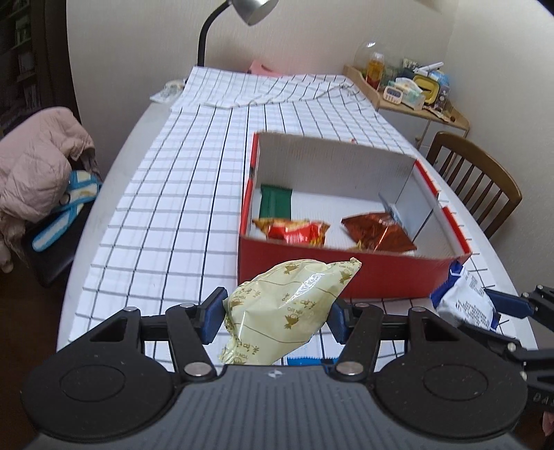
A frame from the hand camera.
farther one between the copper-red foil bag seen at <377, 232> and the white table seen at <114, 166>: The white table
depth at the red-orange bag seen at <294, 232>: 30.0 cm
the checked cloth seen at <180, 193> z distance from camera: 42.3 cm
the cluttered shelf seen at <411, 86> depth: 87.5 cm
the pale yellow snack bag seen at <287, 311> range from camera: 11.3 cm
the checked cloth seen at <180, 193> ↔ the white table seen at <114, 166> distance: 19.5 cm
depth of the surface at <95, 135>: 100.4 cm
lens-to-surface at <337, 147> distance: 39.1 cm
